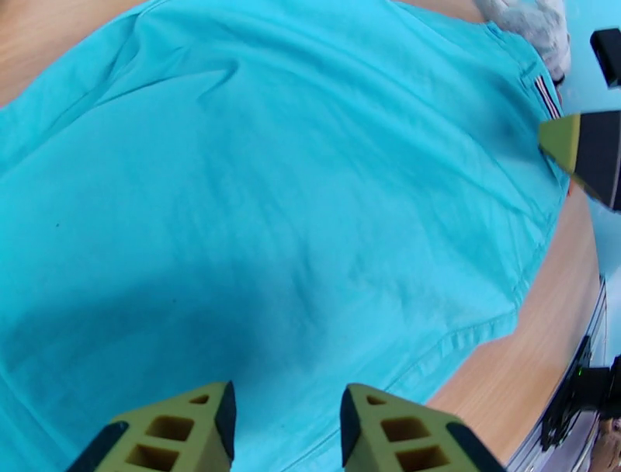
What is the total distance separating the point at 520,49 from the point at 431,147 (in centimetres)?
24.0

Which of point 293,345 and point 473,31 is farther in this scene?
point 473,31

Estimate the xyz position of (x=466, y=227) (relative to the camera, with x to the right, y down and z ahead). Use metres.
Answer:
(0.103, -0.006, 0.171)

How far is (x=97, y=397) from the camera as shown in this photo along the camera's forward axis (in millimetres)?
98

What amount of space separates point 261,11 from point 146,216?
12.6 cm

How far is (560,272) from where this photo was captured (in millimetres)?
259

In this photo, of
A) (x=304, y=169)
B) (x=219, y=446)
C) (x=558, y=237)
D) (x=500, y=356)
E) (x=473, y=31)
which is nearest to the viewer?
(x=219, y=446)

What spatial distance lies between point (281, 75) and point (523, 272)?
213 mm

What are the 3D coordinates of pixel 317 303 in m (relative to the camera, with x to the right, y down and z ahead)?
(0.011, 0.027, 0.137)

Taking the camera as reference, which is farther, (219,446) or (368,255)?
(368,255)

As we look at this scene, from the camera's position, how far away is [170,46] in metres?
0.130

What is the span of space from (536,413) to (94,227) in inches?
15.31

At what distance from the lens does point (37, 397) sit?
8.7cm

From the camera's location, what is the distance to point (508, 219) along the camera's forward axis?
192mm

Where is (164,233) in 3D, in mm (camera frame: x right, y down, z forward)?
(-48, -2, 119)

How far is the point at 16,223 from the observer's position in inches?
3.77

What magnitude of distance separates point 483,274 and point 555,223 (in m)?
0.163

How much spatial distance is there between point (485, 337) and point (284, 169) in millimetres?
160

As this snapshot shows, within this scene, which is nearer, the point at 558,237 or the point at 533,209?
the point at 533,209

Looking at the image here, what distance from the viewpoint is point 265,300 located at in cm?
12.9

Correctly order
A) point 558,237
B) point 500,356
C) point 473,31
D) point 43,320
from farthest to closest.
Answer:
point 558,237, point 473,31, point 500,356, point 43,320

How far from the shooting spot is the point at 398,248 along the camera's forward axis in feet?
0.503

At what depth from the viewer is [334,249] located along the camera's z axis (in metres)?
0.143
